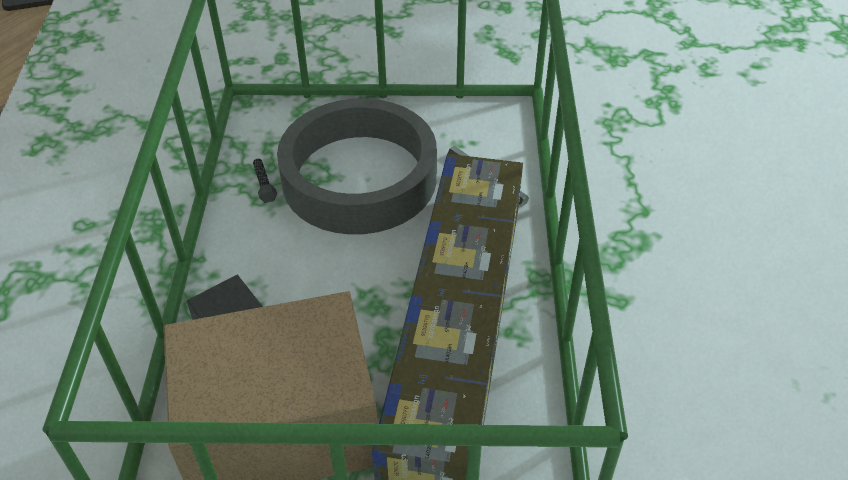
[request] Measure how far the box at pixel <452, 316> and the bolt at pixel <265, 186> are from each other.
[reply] 0.161 meters
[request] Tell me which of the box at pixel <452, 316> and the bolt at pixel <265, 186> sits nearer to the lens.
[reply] The box
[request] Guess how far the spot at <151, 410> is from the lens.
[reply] 0.422 meters
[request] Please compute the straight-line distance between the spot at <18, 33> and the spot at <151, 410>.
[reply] 1.117 meters
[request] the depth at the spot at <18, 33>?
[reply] 1.347 meters
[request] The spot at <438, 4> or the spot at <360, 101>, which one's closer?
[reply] The spot at <360, 101>
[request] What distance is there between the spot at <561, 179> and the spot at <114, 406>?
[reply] 0.282 meters
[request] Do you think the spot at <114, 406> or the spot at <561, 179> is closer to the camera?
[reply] The spot at <114, 406>
